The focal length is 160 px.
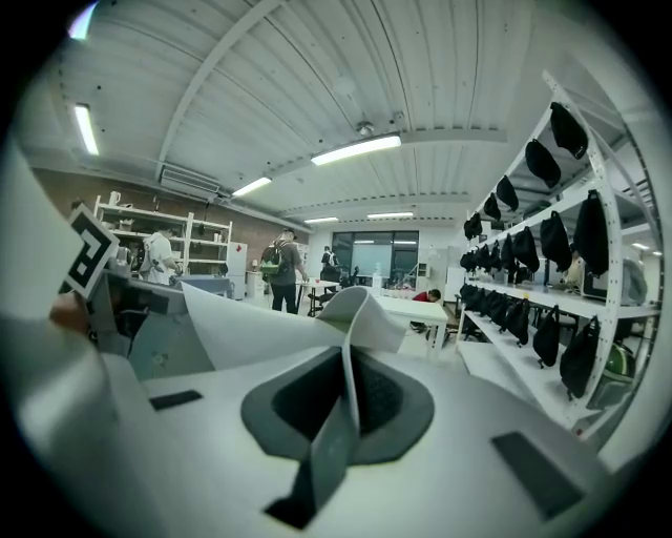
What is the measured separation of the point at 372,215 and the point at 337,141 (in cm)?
238.0

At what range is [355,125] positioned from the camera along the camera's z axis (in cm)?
162.4

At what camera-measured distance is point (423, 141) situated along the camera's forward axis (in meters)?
1.513

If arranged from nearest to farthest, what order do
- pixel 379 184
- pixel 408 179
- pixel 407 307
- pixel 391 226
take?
pixel 407 307
pixel 408 179
pixel 379 184
pixel 391 226

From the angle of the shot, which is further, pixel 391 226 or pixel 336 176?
pixel 391 226

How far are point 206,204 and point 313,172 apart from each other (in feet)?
9.426

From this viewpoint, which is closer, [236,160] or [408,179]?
[236,160]

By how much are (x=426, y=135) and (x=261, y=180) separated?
8.635ft

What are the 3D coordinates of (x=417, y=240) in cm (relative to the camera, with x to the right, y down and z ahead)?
(238.5, -87.2, 472.6)

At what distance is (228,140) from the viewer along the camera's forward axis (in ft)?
5.607

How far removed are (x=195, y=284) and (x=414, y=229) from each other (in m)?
5.479

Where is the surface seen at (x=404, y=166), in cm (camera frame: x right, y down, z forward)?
(108.9, -176.1, 238.7)

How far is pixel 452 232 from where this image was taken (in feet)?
14.194

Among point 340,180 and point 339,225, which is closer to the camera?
point 340,180

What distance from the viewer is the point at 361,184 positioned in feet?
10.519

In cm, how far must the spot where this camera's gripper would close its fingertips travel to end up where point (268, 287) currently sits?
553.3

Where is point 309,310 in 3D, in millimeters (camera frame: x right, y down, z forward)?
(-762, 994, 3552)

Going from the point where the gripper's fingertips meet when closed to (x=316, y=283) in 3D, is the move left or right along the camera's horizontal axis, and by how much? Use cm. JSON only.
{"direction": "left", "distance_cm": 46.7}

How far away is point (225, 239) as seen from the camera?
347.3 cm

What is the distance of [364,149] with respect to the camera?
1645 mm

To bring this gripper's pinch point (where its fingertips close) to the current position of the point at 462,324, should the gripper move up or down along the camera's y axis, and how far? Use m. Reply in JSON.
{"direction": "down", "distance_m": 0.728}

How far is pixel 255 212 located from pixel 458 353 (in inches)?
222.50

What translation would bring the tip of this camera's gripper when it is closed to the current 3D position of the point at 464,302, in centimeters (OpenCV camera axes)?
(156.2, 38.7, 159.5)

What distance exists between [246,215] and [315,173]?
8.960 ft

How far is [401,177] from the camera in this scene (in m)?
2.729

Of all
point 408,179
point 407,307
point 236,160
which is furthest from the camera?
point 408,179

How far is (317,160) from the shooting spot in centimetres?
189.5
